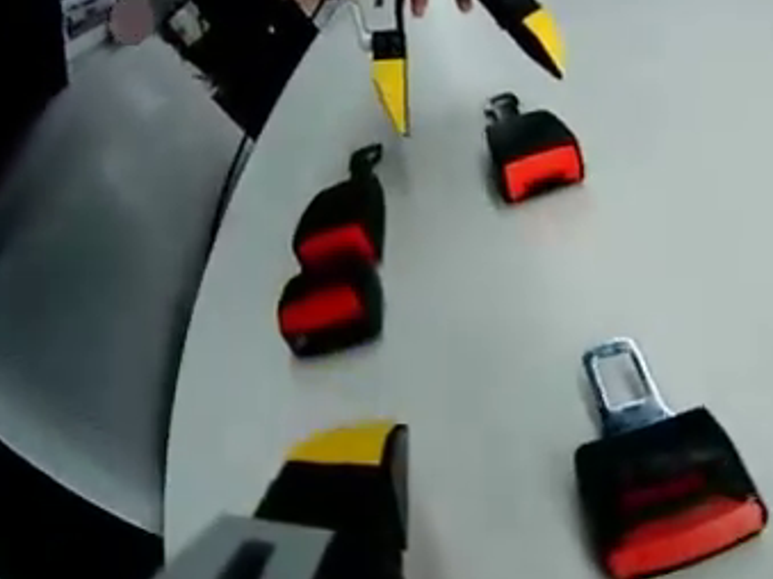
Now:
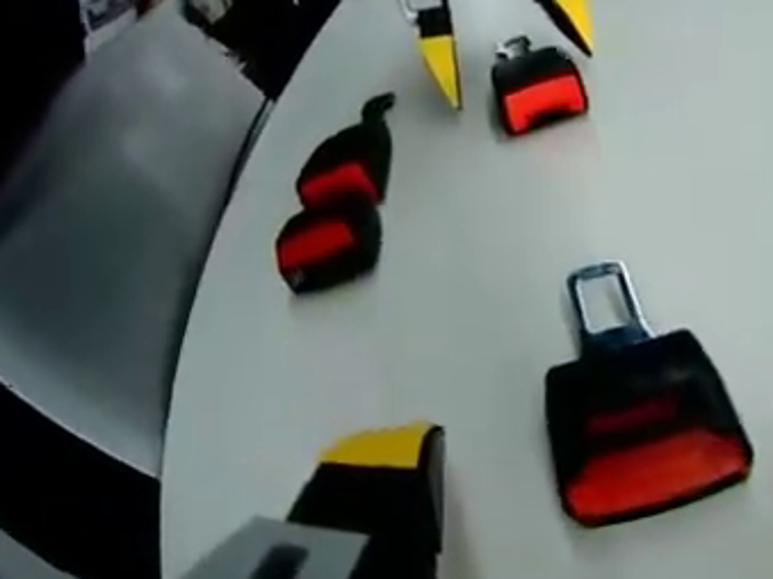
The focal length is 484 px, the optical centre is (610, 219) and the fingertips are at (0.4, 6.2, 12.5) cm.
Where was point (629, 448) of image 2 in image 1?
[658, 518]
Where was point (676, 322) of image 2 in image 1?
[688, 396]
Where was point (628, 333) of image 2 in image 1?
[645, 411]
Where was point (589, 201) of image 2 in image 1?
[590, 272]
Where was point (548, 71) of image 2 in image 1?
[545, 140]
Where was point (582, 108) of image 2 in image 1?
[578, 176]
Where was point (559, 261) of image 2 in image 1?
[569, 336]
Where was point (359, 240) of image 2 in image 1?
[366, 310]
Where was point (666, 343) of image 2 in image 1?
[684, 420]
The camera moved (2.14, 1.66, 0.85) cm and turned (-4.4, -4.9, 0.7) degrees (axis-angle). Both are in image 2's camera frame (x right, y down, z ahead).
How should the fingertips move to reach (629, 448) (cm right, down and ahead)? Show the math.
Match in image 1: (658, 518)
Lens distortion: too large to triangulate
Depth ~ 11.2 cm
Right of the camera ~ 0.5 cm
Down from the camera ~ 5.8 cm
From the fingertips = (right, down, depth) - fingertips = (0.5, 5.8, 11.2) - (0.4, 6.2, 12.5) = (0.1, -0.4, -1.3) cm
Is that point where the fingertips would close? yes
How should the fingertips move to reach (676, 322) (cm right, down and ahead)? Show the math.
Match in image 1: (688, 396)
Lens distortion: small
Corrected for the turn = (688, 396) rotated by (4.4, 4.9, -0.7) degrees = (731, 356)
Disparity in x = 731 - 676 = 55 px
Pixels from centre = 731 - 610 = 121 px
Depth = (focal length * move right - pixels from centre * move ahead) / disparity = (484 * 2.14 - 121 * 0.85) / 55 = (1035.76 - 102.85) / 55 = 932.91 / 55 = 17.0 cm
Right of the camera = (x - centre x) * depth / focal length = (676 - 610) * 17.0 / 484 = 2.3 cm
Down from the camera = (y - centre y) * depth / focal length = (322 - 219) * 17.0 / 484 = 3.6 cm
From the fingertips = (right, down, depth) - fingertips = (2.3, 3.6, 17.0) - (0.4, 6.2, 12.5) = (1.9, -2.6, 4.5) cm
Is that point where the fingertips would close? no
